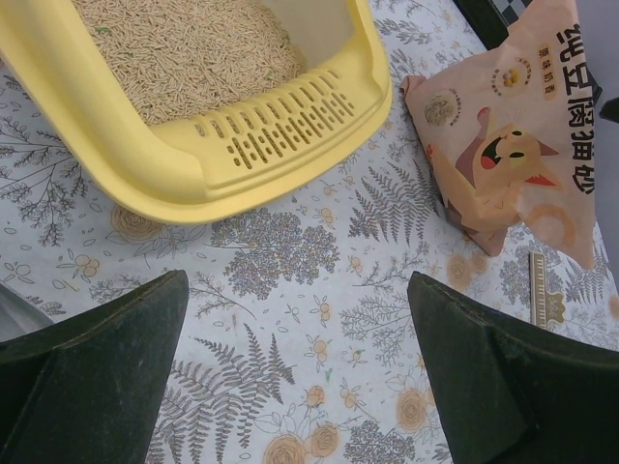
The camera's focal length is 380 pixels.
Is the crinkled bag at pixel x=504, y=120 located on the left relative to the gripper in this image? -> no
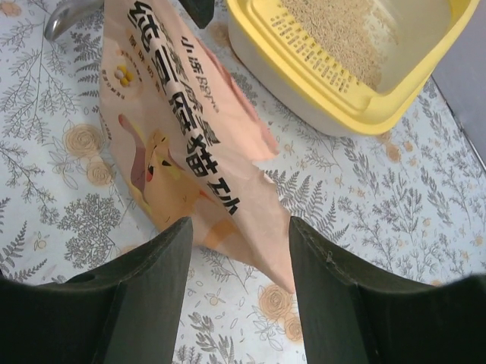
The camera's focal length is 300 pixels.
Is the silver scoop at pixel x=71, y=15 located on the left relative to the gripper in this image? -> yes
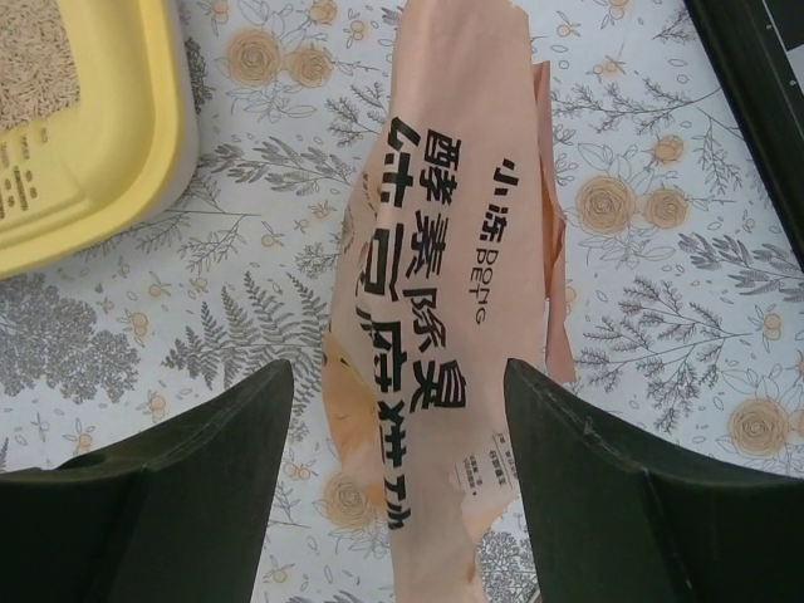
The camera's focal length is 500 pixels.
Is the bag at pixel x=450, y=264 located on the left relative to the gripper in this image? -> no
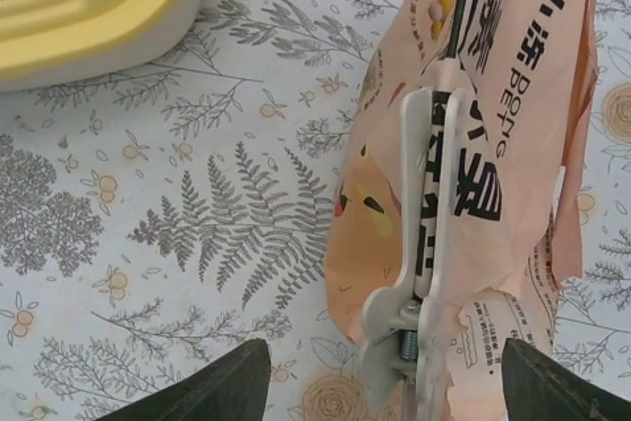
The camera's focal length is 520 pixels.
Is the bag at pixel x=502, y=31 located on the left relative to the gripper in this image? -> no
